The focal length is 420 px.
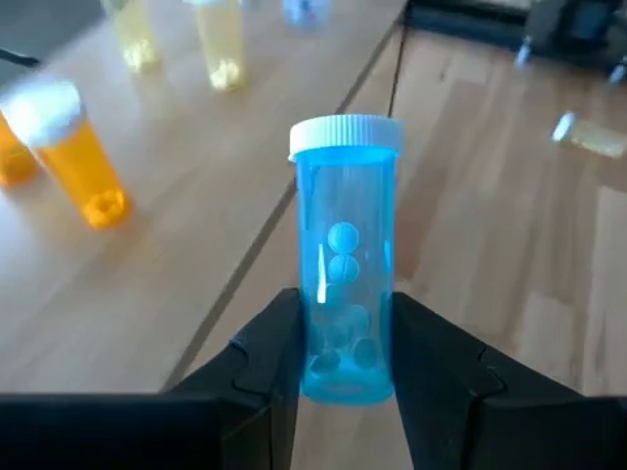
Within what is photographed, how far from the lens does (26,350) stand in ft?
0.548

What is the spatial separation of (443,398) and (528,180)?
1.306 feet

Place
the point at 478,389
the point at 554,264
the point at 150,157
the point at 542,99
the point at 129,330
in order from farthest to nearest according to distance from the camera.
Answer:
the point at 542,99
the point at 554,264
the point at 150,157
the point at 129,330
the point at 478,389

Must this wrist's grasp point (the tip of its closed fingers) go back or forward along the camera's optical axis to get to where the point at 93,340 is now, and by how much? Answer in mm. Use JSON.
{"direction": "forward", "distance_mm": 59}

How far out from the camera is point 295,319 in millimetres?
87

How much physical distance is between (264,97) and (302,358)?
0.201 meters

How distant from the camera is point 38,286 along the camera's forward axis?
0.601ft

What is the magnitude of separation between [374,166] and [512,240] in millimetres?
322

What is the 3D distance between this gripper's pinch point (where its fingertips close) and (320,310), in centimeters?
1.8

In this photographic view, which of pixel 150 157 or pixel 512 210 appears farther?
pixel 512 210

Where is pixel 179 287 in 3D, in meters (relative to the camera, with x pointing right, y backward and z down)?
(-0.058, -0.181, 0.023)

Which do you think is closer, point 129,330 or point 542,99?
point 129,330

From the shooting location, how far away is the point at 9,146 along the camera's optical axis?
0.209m

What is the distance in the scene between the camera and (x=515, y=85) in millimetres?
501

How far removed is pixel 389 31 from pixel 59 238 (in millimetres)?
252

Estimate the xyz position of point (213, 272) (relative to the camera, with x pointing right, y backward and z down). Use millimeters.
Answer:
(-44, -186, 16)

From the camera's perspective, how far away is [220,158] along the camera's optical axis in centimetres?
22.6

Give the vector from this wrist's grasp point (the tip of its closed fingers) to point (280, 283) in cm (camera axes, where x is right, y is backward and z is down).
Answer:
(-3.7, -24.2, 2.1)

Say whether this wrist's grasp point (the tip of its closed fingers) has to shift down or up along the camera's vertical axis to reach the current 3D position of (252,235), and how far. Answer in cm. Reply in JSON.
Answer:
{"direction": "up", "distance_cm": 2.0}

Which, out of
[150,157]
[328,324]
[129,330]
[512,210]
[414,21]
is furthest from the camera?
[414,21]

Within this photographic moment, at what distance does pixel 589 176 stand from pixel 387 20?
0.859 feet

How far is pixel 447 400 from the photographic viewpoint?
0.069 metres

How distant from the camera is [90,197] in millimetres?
187

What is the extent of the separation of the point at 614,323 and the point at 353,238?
1.083 feet

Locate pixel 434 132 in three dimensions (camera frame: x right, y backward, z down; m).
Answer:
(0.129, -0.454, -0.110)

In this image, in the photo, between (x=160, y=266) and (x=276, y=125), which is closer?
(x=160, y=266)

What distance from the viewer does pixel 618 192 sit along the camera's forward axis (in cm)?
40.1
